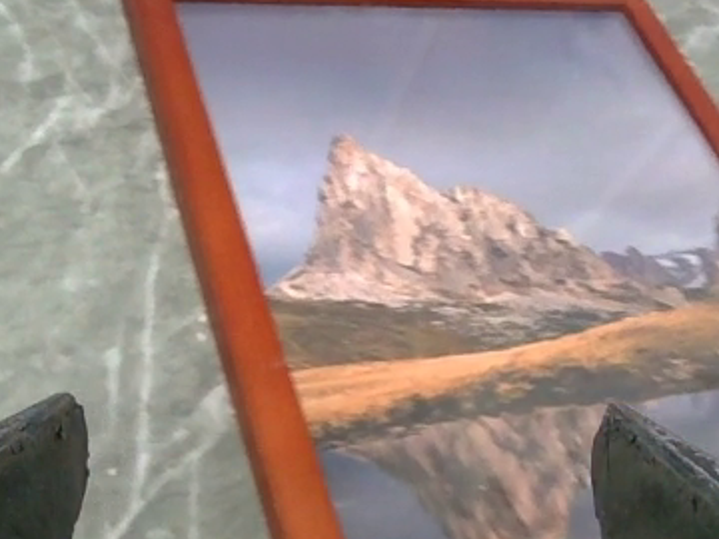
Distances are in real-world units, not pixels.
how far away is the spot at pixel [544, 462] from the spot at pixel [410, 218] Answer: about 5.2 in
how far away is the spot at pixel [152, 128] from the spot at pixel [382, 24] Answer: about 6.0 in
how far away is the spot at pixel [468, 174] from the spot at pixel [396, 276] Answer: about 3.2 in
